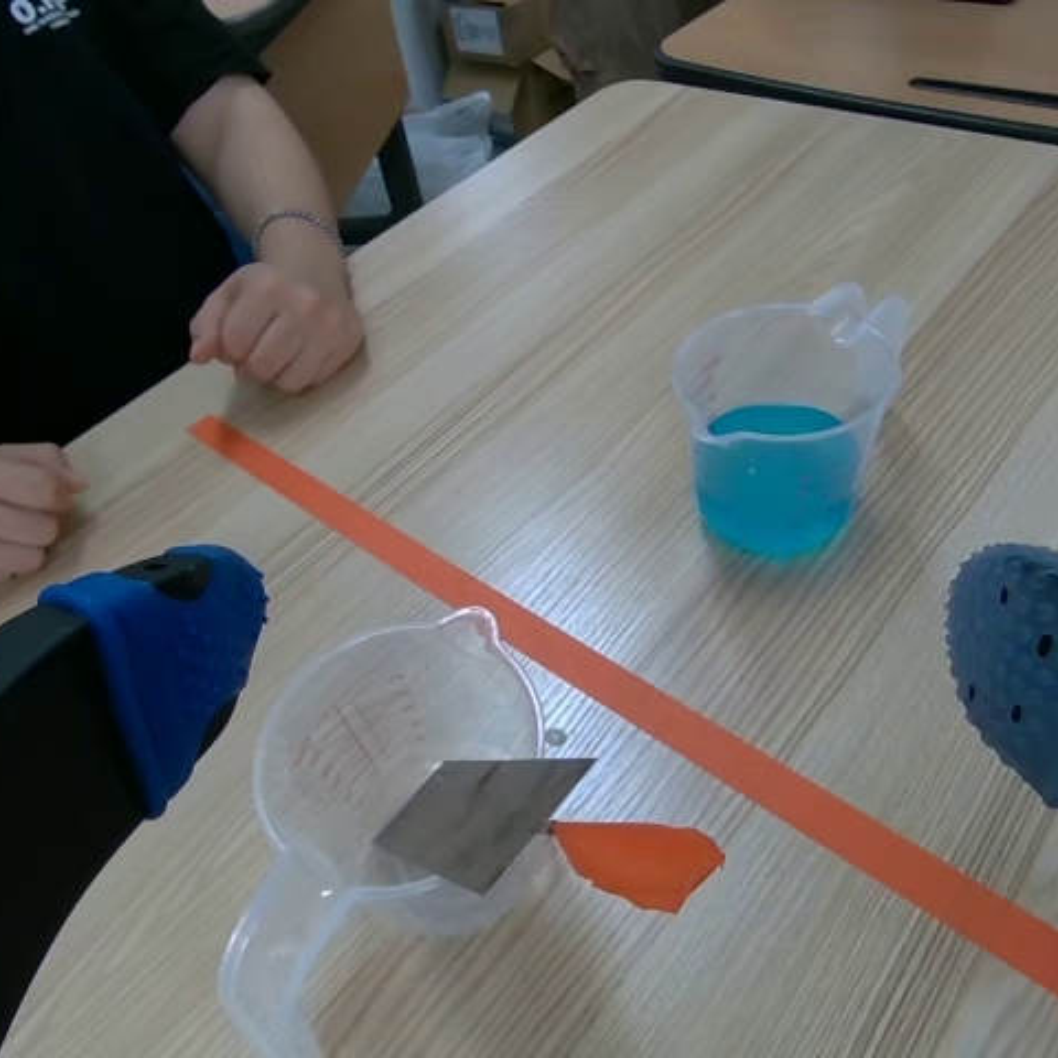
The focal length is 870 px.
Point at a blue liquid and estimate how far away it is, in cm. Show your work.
Pixel: (779, 497)
Endpoints: (695, 481), (854, 481)
Span in the image = 854 - 695 = 159 px
Real span ≈ 6.7 cm
Distance from the camera = focal length * real span / span in the image = 870 * 6.7 / 159 = 36.7 cm
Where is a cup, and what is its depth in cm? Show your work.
Pixel: (783, 386)
Endpoints: (782, 305), (830, 541)
Span in the image = sqrt((830 - 782)^2 + (541 - 305)^2) = 241 px
Real span ≈ 11.0 cm
Distance from the camera = focal length * real span / span in the image = 870 * 11.0 / 241 = 39.7 cm
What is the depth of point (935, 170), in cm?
60.8
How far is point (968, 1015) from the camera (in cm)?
27.5
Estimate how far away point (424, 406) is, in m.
0.52
